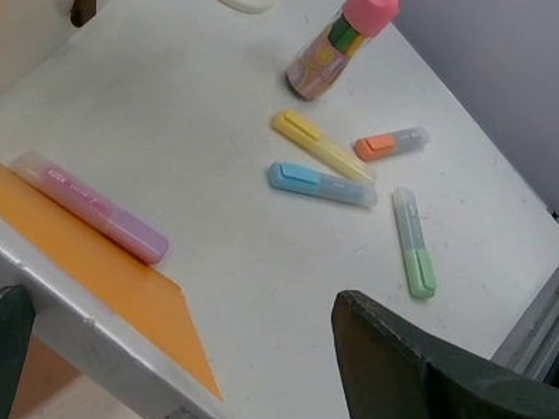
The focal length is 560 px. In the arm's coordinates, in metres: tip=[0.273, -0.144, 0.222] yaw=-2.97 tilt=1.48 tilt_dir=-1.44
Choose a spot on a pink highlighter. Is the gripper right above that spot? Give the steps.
Pink highlighter: at (89, 204)
Where the gripper would land: (147, 332)
Gap right in the image ~ 0.011 m (as if seen from straight overhead; perspective puts the point's pixel left of the landing spot)
Gap up in the image ~ 0.162 m
Image right, in the arm's axes = (cos(yaw), sin(yaw)) = (cos(-2.97), sin(-2.97)) = (-0.985, -0.171)
Image up, in the arm's axes = (-sin(yaw), cos(yaw)) = (0.171, -0.985)
Move = gap right * image right + gap up * image up = 0.011 * (-0.985, -0.171) + 0.162 * (0.171, -0.985) = (0.017, -0.161) m
Goal = tip + move = (0.273, -0.144) + (0.017, -0.161) = (0.290, -0.305) m
Length of the move = sqrt(0.017**2 + (-0.161)**2) = 0.162 m
Lined up (within 0.02 m)? 0.162 >= 0.02, so no
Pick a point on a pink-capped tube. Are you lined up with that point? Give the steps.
Pink-capped tube: at (340, 36)
Where the gripper would land: (147, 332)
Gap right in the image ~ 0.200 m
Gap up in the image ~ 0.371 m
Image right, in the arm's axes = (cos(yaw), sin(yaw)) = (cos(-2.97), sin(-2.97)) = (-0.985, -0.171)
Image up, in the arm's axes = (-sin(yaw), cos(yaw)) = (0.171, -0.985)
Move = gap right * image right + gap up * image up = 0.200 * (-0.985, -0.171) + 0.371 * (0.171, -0.985) = (-0.134, -0.400) m
Goal = tip + move = (0.273, -0.144) + (-0.134, -0.400) = (0.139, -0.544) m
Length of the move = sqrt((-0.134)**2 + (-0.400)**2) = 0.422 m
Lined up (within 0.02 m)? 0.422 >= 0.02, so no
